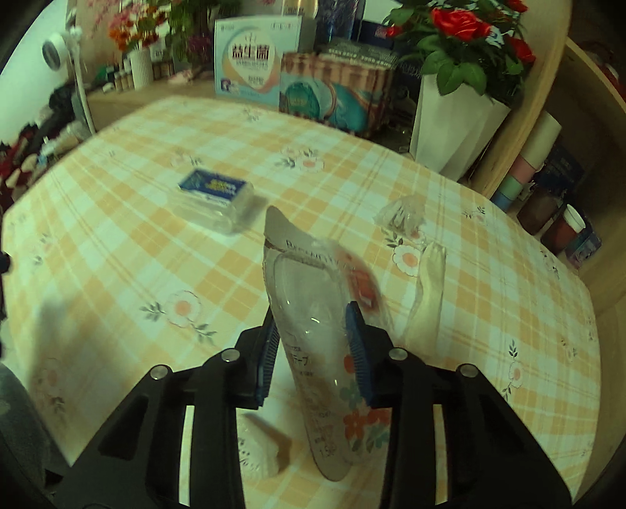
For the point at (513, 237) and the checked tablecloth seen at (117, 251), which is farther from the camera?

point at (513, 237)

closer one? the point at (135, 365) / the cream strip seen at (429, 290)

point at (135, 365)

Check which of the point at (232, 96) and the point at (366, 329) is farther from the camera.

point at (232, 96)

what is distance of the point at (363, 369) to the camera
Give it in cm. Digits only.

7.8

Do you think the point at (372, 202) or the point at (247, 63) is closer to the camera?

point at (372, 202)

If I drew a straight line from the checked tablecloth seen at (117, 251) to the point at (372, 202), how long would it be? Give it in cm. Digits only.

28.3

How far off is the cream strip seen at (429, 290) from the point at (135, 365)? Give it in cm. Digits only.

24.5

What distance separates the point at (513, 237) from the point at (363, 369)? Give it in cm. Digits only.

37.9

